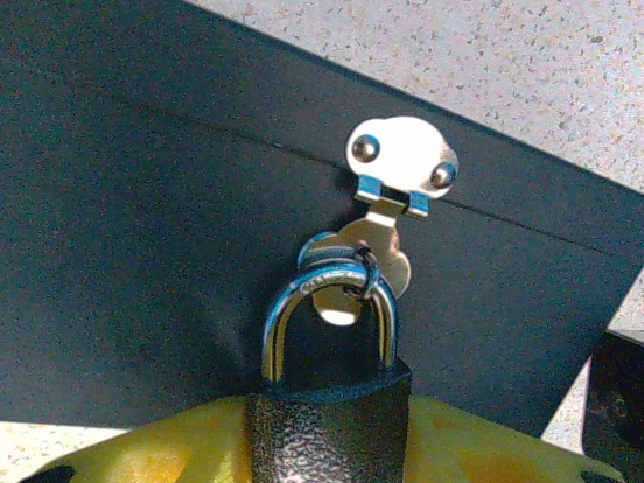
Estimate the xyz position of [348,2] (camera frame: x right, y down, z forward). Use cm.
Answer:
(1.1, -10.0, 19.2)

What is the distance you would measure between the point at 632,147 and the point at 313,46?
0.202 metres

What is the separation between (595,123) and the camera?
253 millimetres

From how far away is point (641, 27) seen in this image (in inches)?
9.51

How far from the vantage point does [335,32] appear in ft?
0.638

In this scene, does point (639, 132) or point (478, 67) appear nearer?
point (478, 67)

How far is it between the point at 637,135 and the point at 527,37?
0.101 metres

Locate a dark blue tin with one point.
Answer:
(119, 232)

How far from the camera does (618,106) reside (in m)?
0.254

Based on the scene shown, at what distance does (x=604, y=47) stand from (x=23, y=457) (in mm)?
357

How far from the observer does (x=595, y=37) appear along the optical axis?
23.5 centimetres

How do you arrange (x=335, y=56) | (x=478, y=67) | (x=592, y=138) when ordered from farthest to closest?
1. (x=592, y=138)
2. (x=478, y=67)
3. (x=335, y=56)

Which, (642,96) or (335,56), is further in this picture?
(642,96)

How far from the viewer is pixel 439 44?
0.211m

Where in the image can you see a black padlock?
(327, 436)

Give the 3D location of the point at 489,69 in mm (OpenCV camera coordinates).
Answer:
(81, -83, 222)

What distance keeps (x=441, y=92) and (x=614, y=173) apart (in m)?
0.130

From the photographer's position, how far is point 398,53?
0.206 metres

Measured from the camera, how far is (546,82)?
235mm
